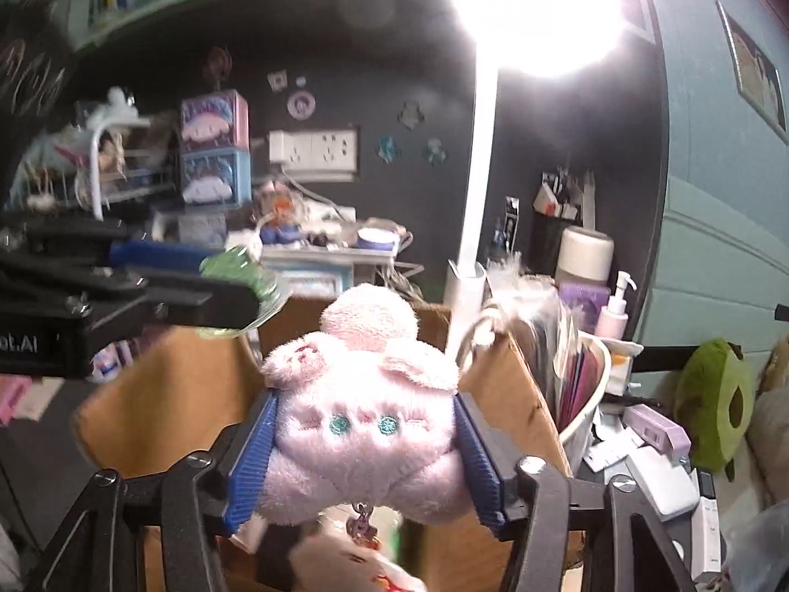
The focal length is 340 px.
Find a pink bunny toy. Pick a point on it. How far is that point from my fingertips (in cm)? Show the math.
Where the fingertips would meet: at (363, 403), depth ~ 12.9 cm
Pink bunny toy: at (365, 417), depth ~ 10.2 cm
Forward = object depth - fingertip depth = 10.2 - 12.9 = -2.7 cm
Right of the fingertips ~ 0.1 cm
Down from the fingertips ~ -0.3 cm
Distance = sqrt(forward**2 + right**2 + down**2) = sqrt((-2.7)**2 + 0.1**2 + (-0.3)**2) = 2.7 cm
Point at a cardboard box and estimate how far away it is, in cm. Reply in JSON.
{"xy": [167, 407], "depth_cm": 15.3}
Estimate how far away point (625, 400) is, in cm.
33.0
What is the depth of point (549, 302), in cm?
21.2
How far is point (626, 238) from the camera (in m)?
0.380
